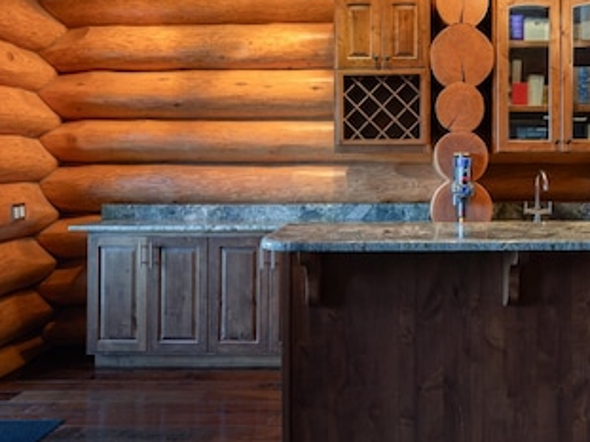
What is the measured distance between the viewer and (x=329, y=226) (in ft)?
8.78

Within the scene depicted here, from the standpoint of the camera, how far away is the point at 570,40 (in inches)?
141

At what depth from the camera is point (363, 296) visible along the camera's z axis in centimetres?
249

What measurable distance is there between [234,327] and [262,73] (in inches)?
75.1

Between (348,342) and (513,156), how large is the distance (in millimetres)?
2195

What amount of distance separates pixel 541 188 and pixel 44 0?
13.4 ft

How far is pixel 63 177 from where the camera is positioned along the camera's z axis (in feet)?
16.0

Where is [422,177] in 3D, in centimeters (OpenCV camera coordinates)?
(99, -34, 434)

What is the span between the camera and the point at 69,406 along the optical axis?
3941mm

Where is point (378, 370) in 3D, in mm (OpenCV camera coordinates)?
(368, 629, 2510)

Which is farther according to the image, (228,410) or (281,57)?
(281,57)

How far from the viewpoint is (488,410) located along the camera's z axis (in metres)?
2.44

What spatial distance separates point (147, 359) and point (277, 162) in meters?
1.69

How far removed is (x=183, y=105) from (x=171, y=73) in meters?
0.28

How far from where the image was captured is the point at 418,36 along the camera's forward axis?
3.80 meters

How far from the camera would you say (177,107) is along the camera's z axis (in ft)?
15.3

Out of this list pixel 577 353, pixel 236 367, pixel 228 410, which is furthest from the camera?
pixel 236 367

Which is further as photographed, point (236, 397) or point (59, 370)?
point (59, 370)

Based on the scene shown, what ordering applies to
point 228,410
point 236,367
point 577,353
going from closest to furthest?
point 577,353 < point 228,410 < point 236,367

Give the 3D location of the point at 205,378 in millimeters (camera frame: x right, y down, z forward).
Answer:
(-562, 1045, 4244)

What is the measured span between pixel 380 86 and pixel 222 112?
1.32 meters

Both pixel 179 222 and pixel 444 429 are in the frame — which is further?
pixel 179 222

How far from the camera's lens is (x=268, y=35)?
14.6 feet
